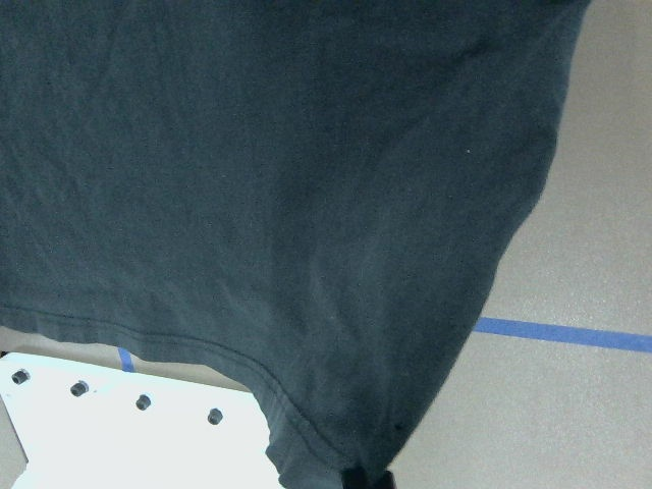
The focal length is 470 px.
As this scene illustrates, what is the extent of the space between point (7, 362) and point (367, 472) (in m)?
0.362

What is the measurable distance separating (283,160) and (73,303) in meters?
0.208

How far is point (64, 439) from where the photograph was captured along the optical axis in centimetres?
40.0

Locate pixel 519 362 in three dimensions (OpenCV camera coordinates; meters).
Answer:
(0.108, 0.067, 0.265)

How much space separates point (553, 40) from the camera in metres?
0.199

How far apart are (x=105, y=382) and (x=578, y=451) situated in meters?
0.333

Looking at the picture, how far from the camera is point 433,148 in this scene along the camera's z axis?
0.228 m

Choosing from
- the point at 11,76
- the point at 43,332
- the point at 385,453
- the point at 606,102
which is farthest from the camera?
the point at 43,332

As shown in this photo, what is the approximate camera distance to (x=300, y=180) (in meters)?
0.254

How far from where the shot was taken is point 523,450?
0.287 meters

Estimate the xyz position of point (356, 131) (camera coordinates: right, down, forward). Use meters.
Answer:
(0.014, -0.056, 0.236)

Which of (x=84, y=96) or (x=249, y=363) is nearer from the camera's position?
(x=84, y=96)

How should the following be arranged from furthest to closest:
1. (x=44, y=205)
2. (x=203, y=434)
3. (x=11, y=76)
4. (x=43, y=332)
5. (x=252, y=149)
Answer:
(x=43, y=332)
(x=203, y=434)
(x=44, y=205)
(x=11, y=76)
(x=252, y=149)

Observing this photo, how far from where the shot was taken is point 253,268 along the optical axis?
0.936 ft

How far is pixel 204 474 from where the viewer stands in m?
0.360

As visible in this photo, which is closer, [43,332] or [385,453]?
[385,453]

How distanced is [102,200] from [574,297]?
0.282 meters

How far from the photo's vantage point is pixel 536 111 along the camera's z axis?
0.698 ft

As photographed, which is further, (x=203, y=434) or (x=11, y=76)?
(x=203, y=434)

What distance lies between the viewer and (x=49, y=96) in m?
0.278

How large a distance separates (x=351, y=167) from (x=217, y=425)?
0.213 meters

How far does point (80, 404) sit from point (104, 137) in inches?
8.77

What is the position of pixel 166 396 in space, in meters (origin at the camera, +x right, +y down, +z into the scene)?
(-0.119, 0.114, 0.348)
